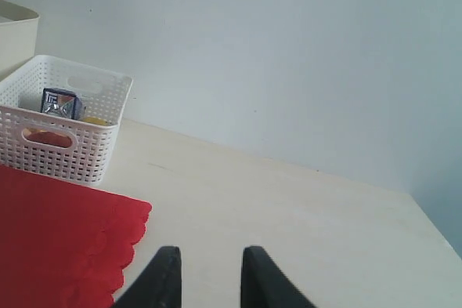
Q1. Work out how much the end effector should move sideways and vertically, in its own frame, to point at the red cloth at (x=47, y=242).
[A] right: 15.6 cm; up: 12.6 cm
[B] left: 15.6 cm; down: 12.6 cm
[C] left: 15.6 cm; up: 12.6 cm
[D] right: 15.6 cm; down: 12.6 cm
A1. B

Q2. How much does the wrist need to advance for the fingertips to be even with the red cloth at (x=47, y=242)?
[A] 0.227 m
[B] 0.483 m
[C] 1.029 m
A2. A

